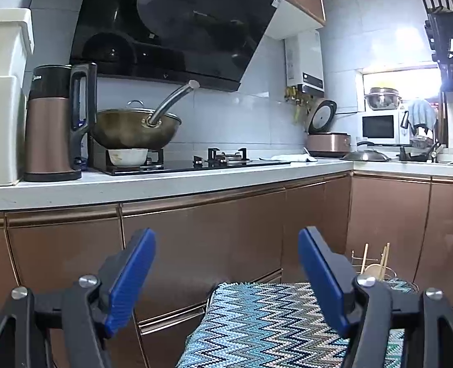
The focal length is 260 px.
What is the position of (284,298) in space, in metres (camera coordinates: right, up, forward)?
(0.156, -0.317, 0.640)

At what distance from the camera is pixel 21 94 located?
0.413 m

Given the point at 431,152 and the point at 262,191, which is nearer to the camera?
the point at 262,191

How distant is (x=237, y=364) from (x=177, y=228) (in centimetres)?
35.2

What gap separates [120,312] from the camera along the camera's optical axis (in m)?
0.084

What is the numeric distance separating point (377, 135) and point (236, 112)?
1025 millimetres

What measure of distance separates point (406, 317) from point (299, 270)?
1.022m

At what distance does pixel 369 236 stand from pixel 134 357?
1.204 m

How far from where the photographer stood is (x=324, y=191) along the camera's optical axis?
1062mm

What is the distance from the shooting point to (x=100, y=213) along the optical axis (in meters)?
0.487

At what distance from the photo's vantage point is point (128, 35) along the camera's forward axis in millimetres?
801

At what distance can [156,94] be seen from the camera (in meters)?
1.105

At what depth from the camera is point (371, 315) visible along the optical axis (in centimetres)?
6.6

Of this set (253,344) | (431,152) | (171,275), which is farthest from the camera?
(431,152)

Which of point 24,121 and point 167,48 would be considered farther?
point 167,48

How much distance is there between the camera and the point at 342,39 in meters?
1.658

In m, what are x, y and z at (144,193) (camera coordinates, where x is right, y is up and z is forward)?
(-0.180, -0.023, 0.543)
